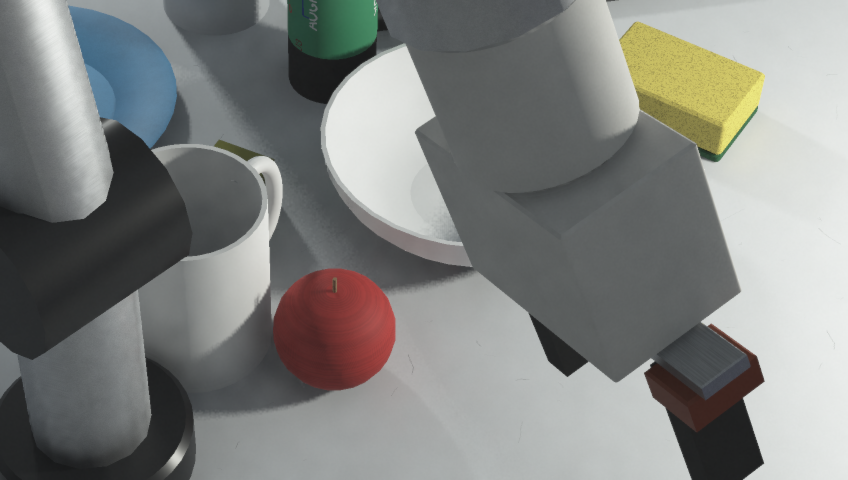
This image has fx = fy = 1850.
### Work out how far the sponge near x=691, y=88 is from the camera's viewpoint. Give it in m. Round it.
1.22

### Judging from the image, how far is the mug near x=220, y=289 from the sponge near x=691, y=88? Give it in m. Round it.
0.38

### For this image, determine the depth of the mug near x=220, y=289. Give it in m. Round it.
1.02

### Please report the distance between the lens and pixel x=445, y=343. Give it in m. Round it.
1.11

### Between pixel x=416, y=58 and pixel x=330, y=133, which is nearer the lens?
pixel x=416, y=58

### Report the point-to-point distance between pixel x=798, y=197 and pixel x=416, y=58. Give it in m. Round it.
0.73

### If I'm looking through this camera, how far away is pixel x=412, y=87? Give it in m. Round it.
1.22

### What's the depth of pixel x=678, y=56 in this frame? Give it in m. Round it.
1.25

